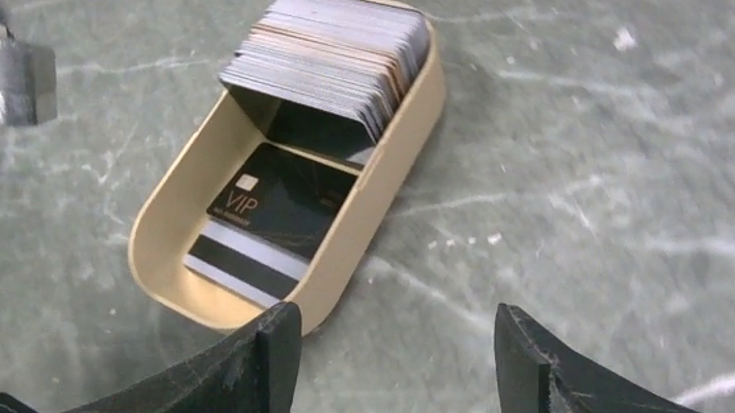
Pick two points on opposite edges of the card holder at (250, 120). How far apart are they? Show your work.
Real size ≈ 10.8 cm
Opposite edges: (209, 115), (386, 213)
Apparent size = √((386 - 209)² + (213 - 115)²) = 202 px
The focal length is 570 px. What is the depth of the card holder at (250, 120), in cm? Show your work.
Distance from the camera = focal length · real size / apparent size = 570 · 10.8 / 202 = 30.5 cm
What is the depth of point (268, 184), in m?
0.312
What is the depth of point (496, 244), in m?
0.277
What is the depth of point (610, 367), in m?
0.243
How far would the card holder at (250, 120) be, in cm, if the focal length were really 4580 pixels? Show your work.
Distance from the camera = focal length · real size / apparent size = 4580 · 10.8 / 202 = 244.9 cm
